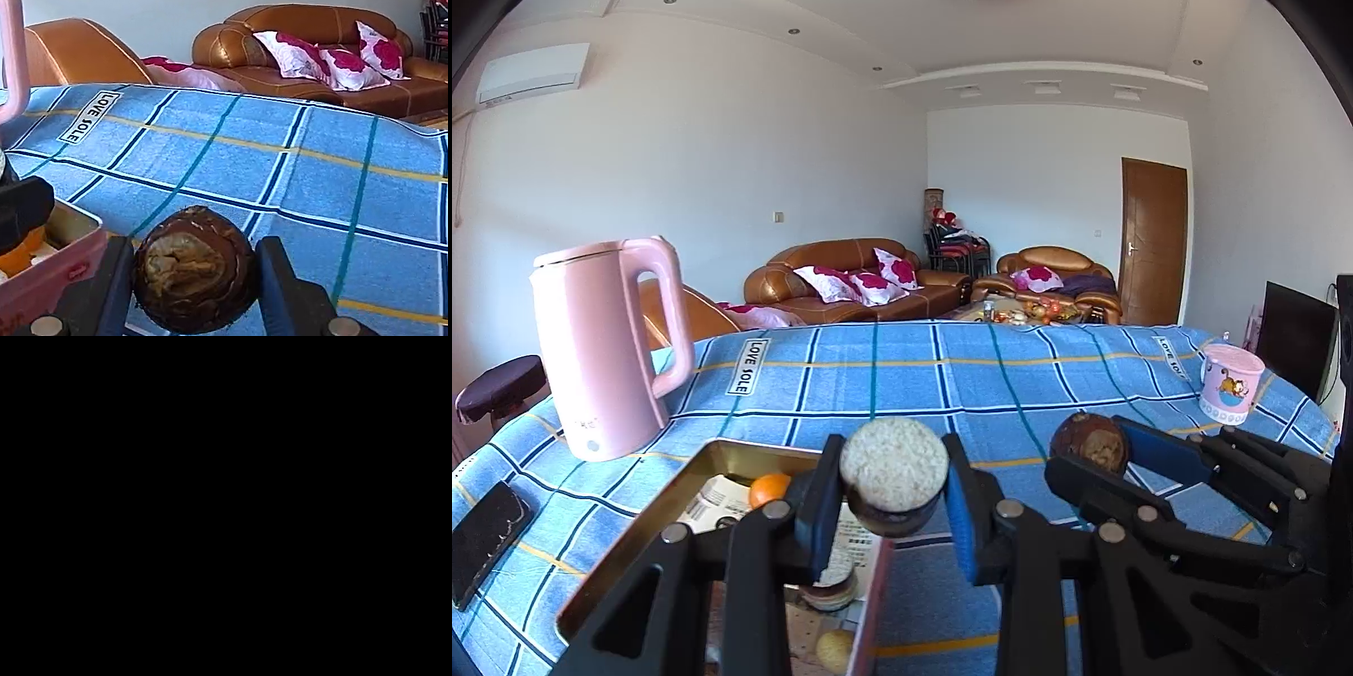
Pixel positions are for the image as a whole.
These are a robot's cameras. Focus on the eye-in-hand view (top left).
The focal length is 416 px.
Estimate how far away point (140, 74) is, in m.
1.214
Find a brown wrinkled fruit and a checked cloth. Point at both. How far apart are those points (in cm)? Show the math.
Brown wrinkled fruit: pixel (197, 270), depth ≈ 10.6 cm
Checked cloth: pixel (389, 216), depth ≈ 30.8 cm
Difference across the image ≈ 16.3 cm
Depth difference = 30.8 - 10.6 = 20.2 cm
Distance = √(difference across the image² + depth difference²) = √(16.3² + 20.2²) = 26.0 cm
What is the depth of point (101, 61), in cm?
122.9
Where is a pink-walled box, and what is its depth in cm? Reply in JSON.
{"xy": [51, 270], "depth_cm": 20.8}
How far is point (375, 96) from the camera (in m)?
2.315
